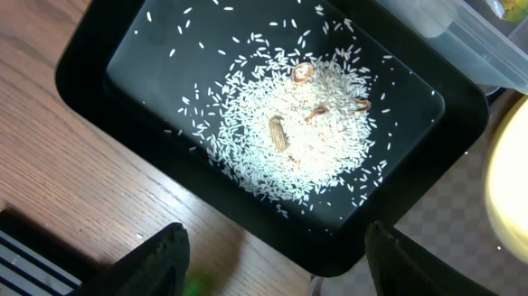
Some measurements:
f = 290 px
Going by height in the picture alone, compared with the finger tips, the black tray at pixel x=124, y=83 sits higher.
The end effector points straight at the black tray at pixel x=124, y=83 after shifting 0.127 m left and 0.002 m up.
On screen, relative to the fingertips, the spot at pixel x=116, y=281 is lower.
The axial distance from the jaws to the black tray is 0.170 m.
